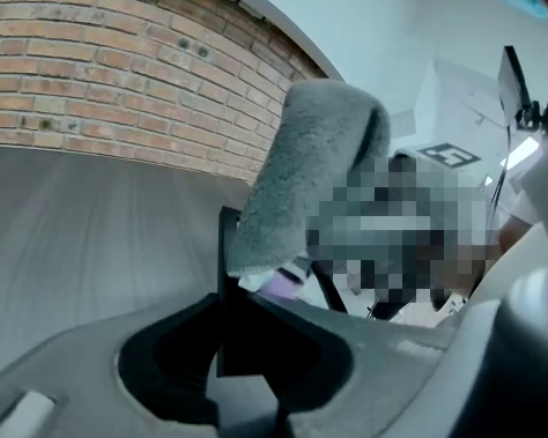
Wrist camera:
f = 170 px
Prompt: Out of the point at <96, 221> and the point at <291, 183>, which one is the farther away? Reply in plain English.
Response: I think the point at <96, 221>.

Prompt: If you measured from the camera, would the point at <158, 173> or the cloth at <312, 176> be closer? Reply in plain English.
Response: The cloth at <312, 176>, it seems.

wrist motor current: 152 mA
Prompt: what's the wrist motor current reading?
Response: the wrist motor current is 152 mA.

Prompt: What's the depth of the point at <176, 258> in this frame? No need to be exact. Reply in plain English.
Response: It's 302 mm away.

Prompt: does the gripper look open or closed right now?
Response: it looks closed, with the fuzzy grey fabric held at its tip.

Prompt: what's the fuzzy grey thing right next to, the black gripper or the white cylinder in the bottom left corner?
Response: it's right next to the black gripper.

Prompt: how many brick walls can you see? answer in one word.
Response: one

